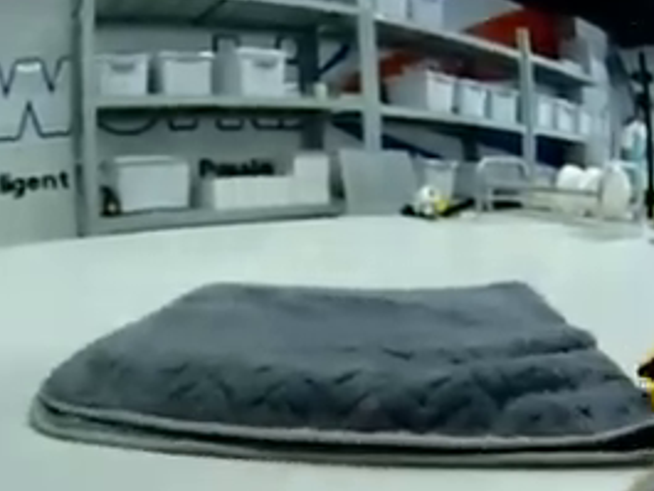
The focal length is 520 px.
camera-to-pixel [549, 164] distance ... 4.27 meters
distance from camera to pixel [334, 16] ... 2.88 meters
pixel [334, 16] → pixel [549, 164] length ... 2.41 meters
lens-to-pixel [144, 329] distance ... 0.37 meters
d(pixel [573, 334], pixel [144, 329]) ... 0.31 meters
